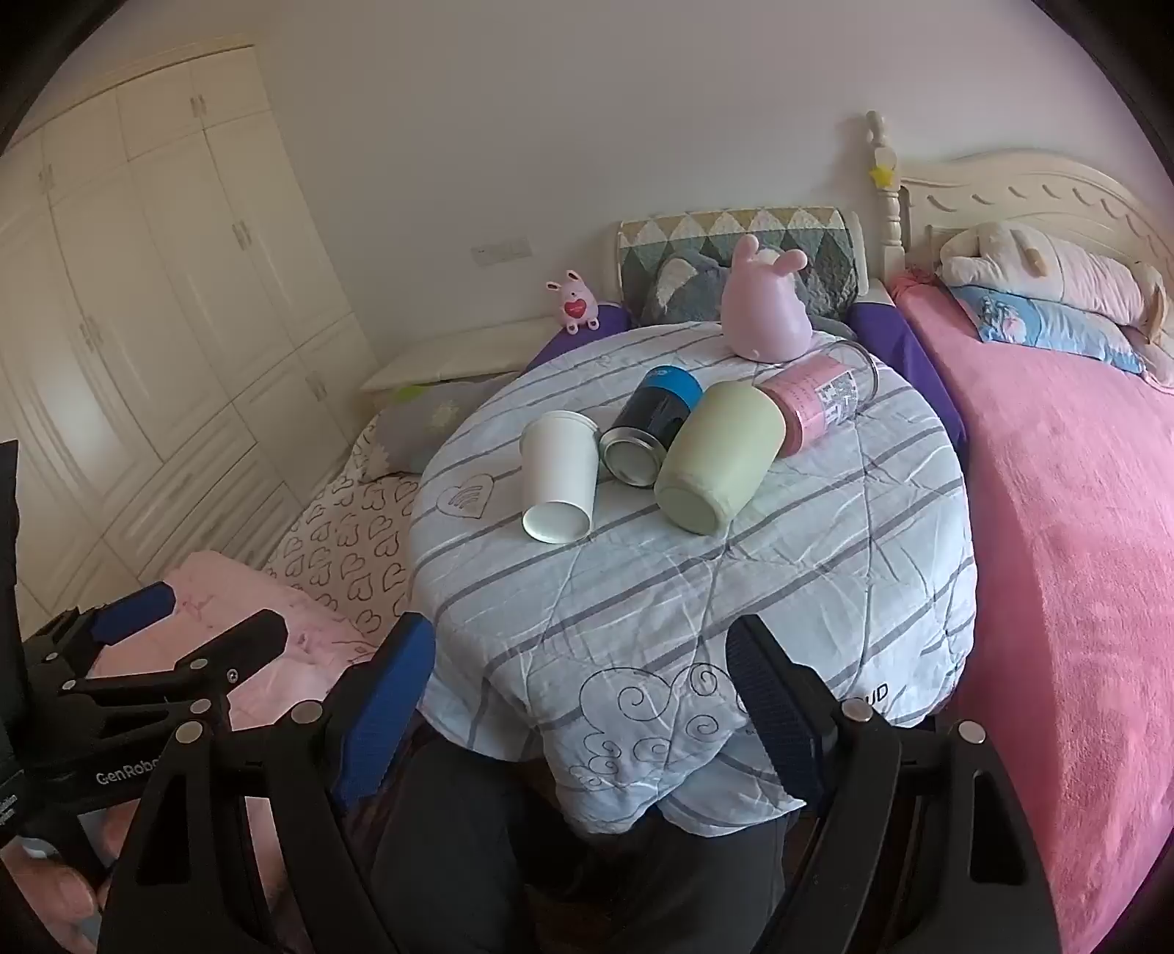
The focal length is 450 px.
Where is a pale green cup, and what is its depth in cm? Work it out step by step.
Position in the image: (723, 452)
Opposite edges: (678, 433), (761, 482)
Size in pixels = sqrt((761 - 678)**2 + (482 - 433)**2) = 96 px
Actual size ~ 7.1 cm
Distance from the camera = focal length * actual size / size in pixels = 450 * 7.1 / 96 = 33.3 cm
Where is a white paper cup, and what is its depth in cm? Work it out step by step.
Position in the image: (560, 445)
Opposite edges: (559, 410), (559, 543)
Size in pixels = 543 - 410 = 133 px
Actual size ~ 11.0 cm
Distance from the camera = focal length * actual size / size in pixels = 450 * 11.0 / 133 = 37.2 cm
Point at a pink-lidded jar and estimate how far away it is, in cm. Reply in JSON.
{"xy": [829, 385], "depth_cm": 33.1}
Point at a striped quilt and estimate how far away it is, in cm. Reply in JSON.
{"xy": [585, 657], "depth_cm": 27.9}
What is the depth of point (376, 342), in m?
2.02
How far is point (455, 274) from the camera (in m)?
1.61
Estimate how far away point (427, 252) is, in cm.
156.5
